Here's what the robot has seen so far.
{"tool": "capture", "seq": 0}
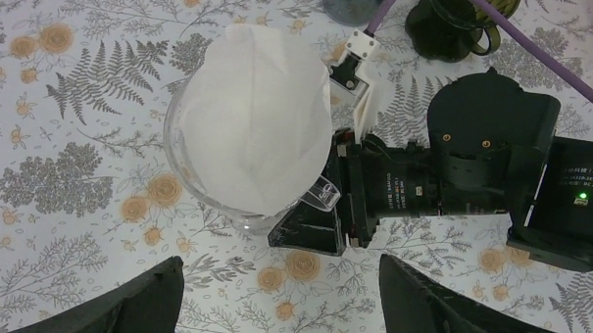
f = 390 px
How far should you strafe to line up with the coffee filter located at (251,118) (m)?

Left 0.018 metres.

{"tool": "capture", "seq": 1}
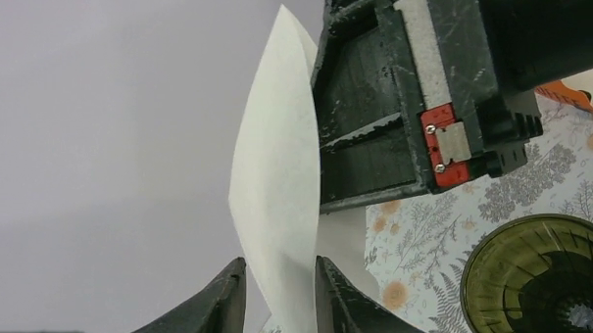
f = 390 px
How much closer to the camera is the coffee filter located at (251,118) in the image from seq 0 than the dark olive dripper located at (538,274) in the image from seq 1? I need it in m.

0.069 metres.

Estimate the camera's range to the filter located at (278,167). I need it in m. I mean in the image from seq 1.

0.158 metres.

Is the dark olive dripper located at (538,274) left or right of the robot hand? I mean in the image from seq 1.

Right.

